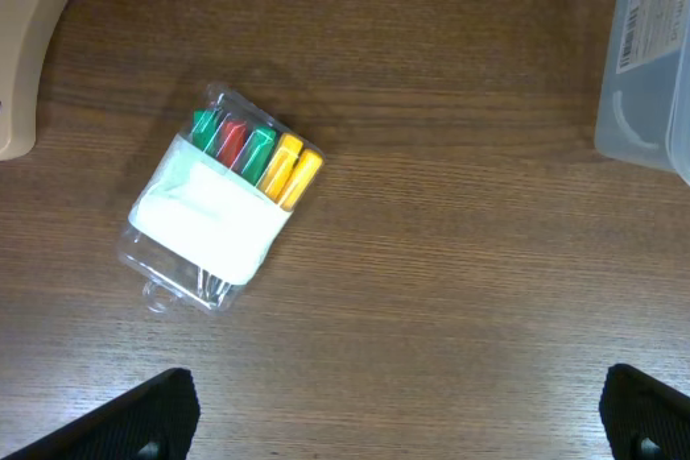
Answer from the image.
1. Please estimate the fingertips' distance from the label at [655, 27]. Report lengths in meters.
0.185
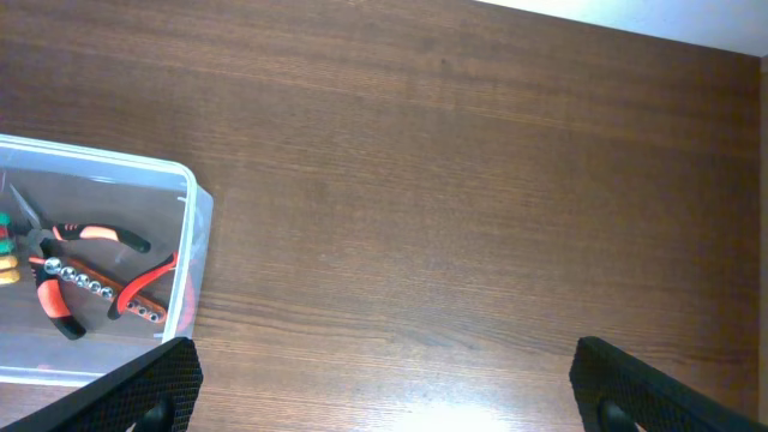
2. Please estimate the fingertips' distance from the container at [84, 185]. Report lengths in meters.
0.442
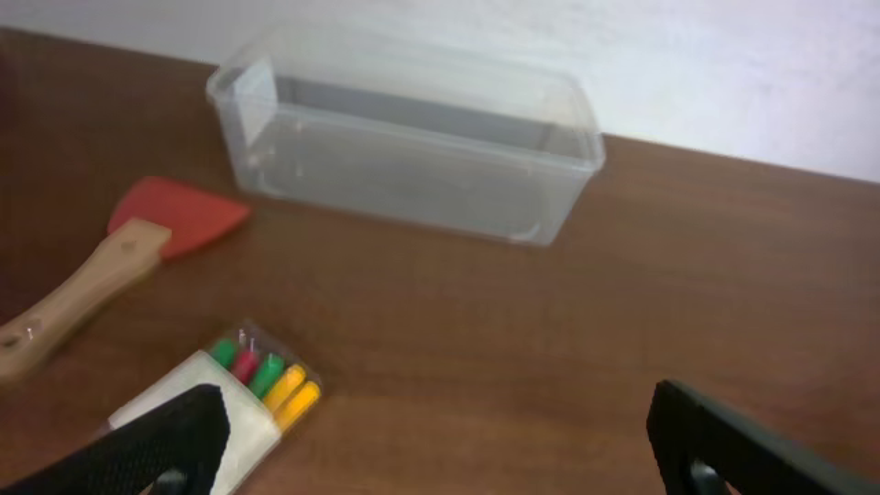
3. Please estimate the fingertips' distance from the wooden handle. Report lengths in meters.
0.310
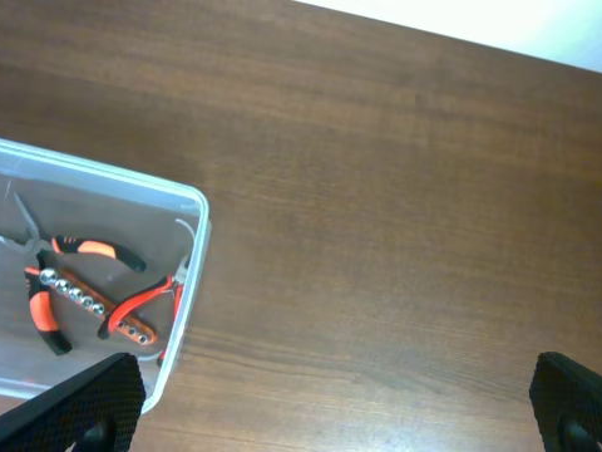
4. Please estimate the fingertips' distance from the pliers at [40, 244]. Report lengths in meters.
0.427
